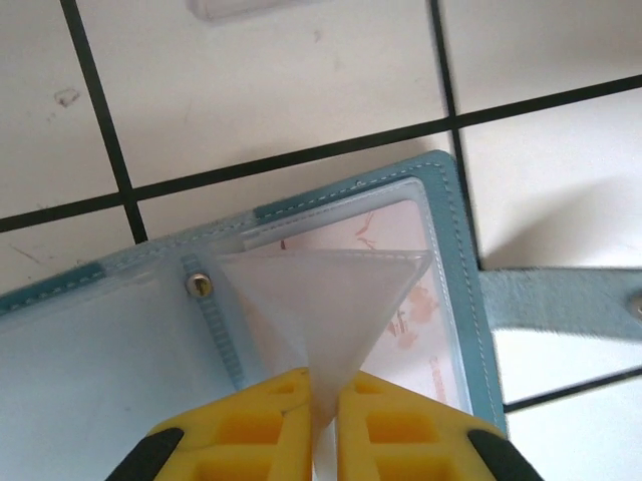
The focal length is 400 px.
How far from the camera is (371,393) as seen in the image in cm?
7.8

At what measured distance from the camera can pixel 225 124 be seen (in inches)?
4.51

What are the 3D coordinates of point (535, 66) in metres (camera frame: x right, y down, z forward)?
(0.067, -0.054, 0.121)

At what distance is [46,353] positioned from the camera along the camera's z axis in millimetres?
103

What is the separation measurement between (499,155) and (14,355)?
0.149 metres

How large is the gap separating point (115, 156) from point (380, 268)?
0.083 m

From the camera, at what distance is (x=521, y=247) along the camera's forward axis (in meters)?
0.130

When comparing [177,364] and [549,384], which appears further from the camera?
[549,384]

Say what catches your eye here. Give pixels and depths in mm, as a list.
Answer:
- pale credit card [416,311]: 121 mm
- teal-blue card holder [456,261]: 121 mm

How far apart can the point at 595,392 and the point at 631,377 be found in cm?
1.5

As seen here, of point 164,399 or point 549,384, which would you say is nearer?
point 164,399

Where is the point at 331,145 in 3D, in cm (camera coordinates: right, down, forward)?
(0.4, -2.9, 11.8)

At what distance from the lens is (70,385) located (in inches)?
4.10

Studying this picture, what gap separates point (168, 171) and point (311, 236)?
46 mm

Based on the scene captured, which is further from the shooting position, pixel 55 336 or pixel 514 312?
pixel 514 312

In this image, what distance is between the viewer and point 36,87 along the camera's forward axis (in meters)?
0.108

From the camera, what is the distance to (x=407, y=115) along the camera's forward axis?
0.392 ft

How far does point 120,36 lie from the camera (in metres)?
0.108
